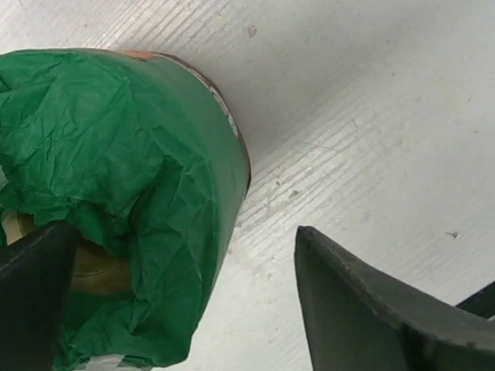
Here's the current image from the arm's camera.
[request] My fingers vs the green-wrapped roll at (106, 174): how far apart, left to right? Give it in cm. Answer in JSON. Positive means right.
[reply] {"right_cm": -2.1}
[request] How much more forward travel do the fingers need to be level with the green-wrapped roll at (106, 174)? Give it in cm. Answer in JSON.
[reply] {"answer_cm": 0.9}
